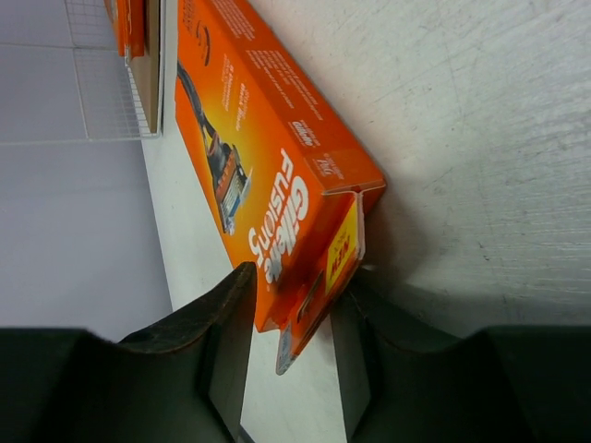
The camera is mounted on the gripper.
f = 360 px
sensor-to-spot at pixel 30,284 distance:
58.3 centimeters.
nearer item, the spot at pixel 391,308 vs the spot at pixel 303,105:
The spot at pixel 391,308.
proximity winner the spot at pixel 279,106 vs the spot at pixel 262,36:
The spot at pixel 279,106.
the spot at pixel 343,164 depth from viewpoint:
11.2 centimeters.
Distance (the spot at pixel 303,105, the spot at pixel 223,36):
5.1 centimeters.
